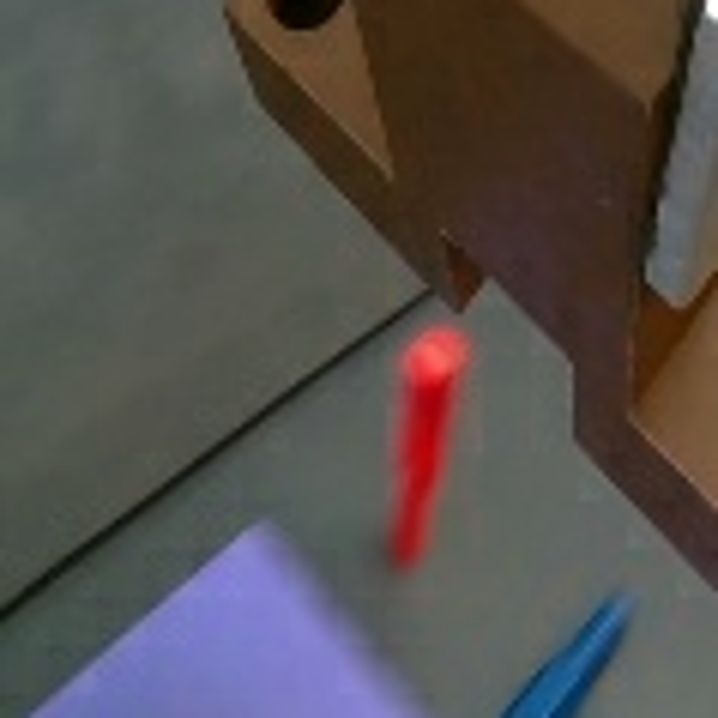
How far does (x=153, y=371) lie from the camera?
0.487 m

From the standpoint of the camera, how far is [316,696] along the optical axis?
371 mm

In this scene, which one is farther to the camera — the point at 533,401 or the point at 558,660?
the point at 533,401

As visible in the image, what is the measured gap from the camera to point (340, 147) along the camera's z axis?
0.220 m

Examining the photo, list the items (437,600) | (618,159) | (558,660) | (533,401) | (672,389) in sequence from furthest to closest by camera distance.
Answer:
(533,401) → (437,600) → (558,660) → (672,389) → (618,159)

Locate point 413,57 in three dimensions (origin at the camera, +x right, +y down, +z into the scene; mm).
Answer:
(9, -38, 155)

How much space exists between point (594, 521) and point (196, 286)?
0.231 m

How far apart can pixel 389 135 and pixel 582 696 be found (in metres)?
0.305

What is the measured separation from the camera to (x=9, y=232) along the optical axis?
44.9cm

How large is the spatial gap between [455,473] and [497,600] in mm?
66

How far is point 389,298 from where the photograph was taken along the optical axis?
577mm

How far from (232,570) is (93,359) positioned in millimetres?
120

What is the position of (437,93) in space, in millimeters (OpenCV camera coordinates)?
(13, -33, 156)

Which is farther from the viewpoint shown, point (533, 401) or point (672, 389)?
point (533, 401)

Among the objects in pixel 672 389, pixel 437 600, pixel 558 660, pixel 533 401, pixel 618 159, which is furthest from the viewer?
pixel 533 401

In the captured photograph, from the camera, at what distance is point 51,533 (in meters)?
0.454

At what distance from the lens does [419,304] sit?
23.48 inches

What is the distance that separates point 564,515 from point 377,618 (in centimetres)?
11.5

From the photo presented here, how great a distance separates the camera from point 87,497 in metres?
0.464

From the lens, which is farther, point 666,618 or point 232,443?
point 232,443

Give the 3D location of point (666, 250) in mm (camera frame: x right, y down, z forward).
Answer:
(44, -11, 130)

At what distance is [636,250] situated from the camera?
0.443 feet

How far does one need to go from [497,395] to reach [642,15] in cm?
44.6
